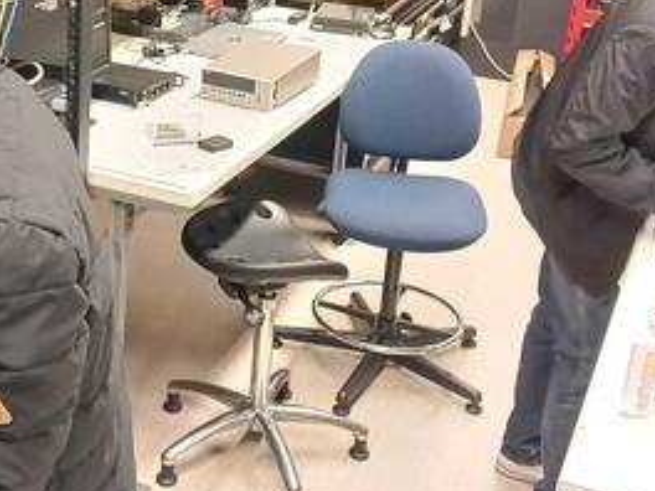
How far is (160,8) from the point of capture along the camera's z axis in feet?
11.4

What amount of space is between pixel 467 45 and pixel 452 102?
125 inches

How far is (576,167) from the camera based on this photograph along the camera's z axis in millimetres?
2151

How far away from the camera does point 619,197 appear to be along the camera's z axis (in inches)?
84.5

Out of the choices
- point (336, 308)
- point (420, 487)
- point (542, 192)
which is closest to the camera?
point (542, 192)

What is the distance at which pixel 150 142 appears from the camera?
8.54ft

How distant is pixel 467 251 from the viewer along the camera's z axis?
395 centimetres

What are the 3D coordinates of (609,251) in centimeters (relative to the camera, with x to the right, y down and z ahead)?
(55, 1, 226)

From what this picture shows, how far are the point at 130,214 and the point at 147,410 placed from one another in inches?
23.5

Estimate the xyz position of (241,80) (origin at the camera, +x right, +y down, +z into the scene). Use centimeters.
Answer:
(-22, -43, 290)

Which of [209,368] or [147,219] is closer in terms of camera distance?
[209,368]

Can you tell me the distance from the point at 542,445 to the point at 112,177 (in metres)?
1.12

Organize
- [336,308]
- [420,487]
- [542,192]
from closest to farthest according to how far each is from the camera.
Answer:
1. [542,192]
2. [420,487]
3. [336,308]

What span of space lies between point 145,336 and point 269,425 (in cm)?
64

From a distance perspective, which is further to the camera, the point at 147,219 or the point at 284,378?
the point at 147,219

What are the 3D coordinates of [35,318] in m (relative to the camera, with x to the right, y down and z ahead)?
(-0.23, 0.06, 0.86)

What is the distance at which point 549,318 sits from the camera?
2469mm

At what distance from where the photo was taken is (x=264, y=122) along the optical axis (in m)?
2.82

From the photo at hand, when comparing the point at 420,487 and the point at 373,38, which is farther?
the point at 373,38

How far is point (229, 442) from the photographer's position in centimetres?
277

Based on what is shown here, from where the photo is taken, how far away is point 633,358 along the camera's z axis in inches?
66.5

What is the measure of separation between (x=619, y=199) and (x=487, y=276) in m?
1.64

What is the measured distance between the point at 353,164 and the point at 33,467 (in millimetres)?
3122
